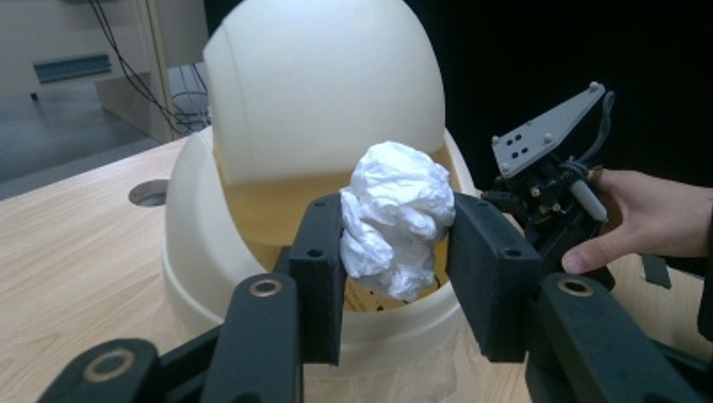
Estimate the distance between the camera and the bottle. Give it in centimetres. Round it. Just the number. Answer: bottle not visible
I want the one farther from the camera, point x=330, y=357 or point x=412, y=165. Answer: point x=412, y=165
Point to the crumpled white paper wad, then give the depth in centimetres. Answer: x=394, y=215, 9 cm
